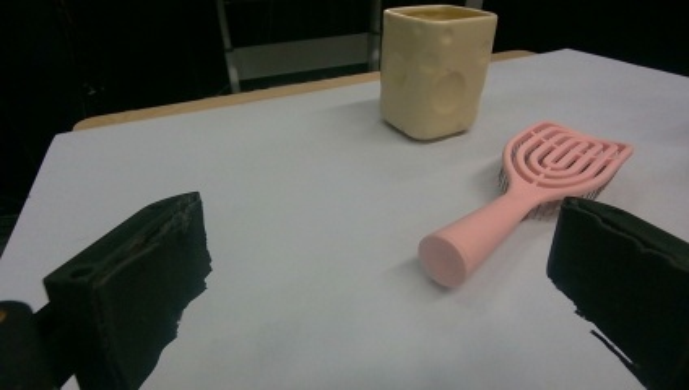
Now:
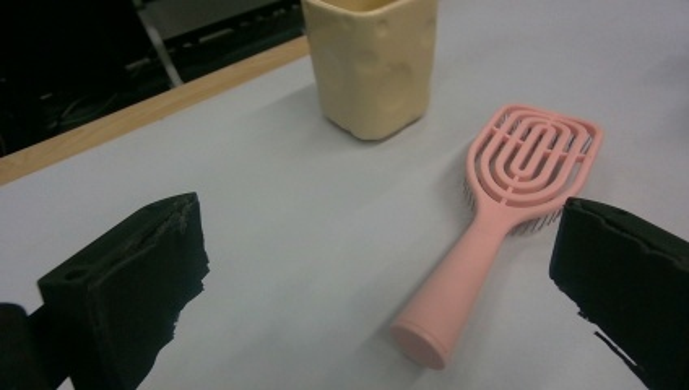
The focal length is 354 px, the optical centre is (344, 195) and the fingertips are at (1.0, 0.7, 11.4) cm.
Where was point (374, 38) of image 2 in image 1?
[439, 43]
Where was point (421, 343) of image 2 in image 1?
[448, 248]
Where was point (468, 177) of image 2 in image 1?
[504, 163]
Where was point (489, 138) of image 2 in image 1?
[527, 138]
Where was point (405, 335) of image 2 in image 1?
[434, 243]
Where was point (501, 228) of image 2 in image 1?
[530, 200]
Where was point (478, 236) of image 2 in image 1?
[509, 201]
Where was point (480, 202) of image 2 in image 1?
[513, 181]
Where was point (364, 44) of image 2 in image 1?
[430, 48]
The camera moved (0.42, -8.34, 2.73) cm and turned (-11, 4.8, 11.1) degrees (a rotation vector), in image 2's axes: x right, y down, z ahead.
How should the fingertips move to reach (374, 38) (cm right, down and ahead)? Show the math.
In image 1: (439, 43)
Lens distortion: small
Without the rotation = (439, 43) rotated by (11, -4.8, -11.1) degrees = (376, -57)
Shift in y = -57 - 38 = -95 px
Pixels from centre = -57 - 195 = -252 px
Depth = (focal length * move down - pixels from centre * move ahead) / shift = (354 * (-8.34) - (-252) * 2.73) / (-95) = (-2952.36 - (-687.96)) / (-95) = -2264.4 / (-95) = 23.8 cm
Right of the camera = (x - centre x) * depth / focal length = (374 - 344) * 23.8 / 354 = 2.0 cm
Down from the camera = (y - centre y) * depth / focal length = (38 - 195) * 23.8 / 354 = -10.6 cm
Offset = (right, down, depth) - fingertips = (2.0, -10.6, 23.8) - (1.0, 0.7, 11.4) = (1.0, -11.3, 12.4) cm
If I closed now, would that point be between the fingertips? no
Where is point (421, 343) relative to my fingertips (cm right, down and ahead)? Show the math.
In image 1: (448, 248)
Lens distortion: small
Without the rotation = (448, 248) rotated by (11, -4.8, -11.1) degrees = (418, 162)
Shift in y = 162 - 343 = -181 px
Pixels from centre = 162 - 195 = -33 px
Depth = (focal length * move down - pixels from centre * move ahead) / shift = (354 * (-8.34) - (-33) * 2.73) / (-181) = (-2952.36 - (-90.09)) / (-181) = -2862.27 / (-181) = 15.8 cm
Right of the camera = (x - centre x) * depth / focal length = (421 - 344) * 15.8 / 354 = 3.4 cm
Down from the camera = (y - centre y) * depth / focal length = (343 - 195) * 15.8 / 354 = 6.6 cm
Offset = (right, down, depth) - fingertips = (3.4, 6.6, 15.8) - (1.0, 0.7, 11.4) = (2.4, 5.9, 4.4) cm
If I closed now, would that point be between the fingertips? no
